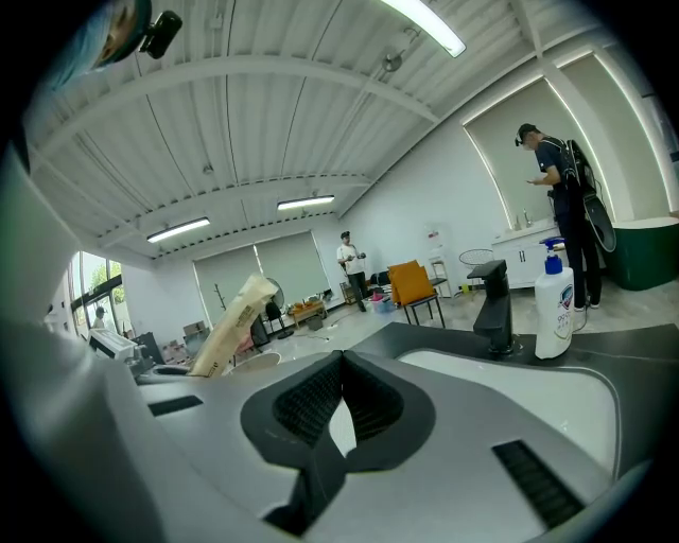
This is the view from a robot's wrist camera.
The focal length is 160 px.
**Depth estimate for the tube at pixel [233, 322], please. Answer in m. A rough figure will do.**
Roughly 0.2 m.

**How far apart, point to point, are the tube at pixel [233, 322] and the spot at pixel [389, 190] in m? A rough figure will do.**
Roughly 3.7 m.

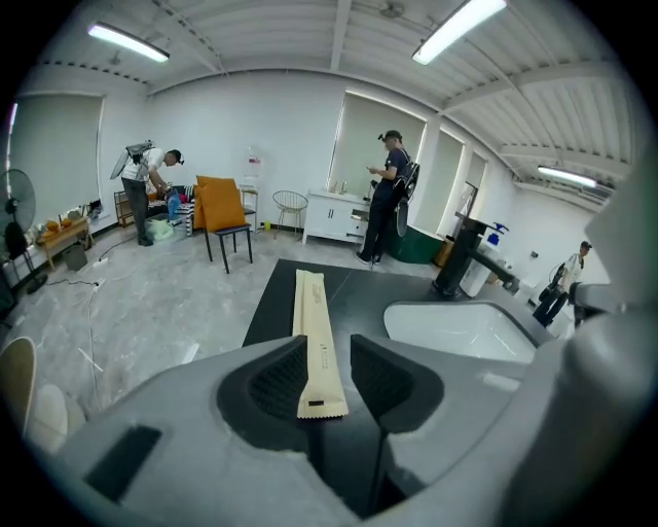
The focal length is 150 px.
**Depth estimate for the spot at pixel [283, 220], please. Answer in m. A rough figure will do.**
Roughly 2.6 m.

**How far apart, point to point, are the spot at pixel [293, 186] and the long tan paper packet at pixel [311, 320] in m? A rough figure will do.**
Roughly 2.6 m.

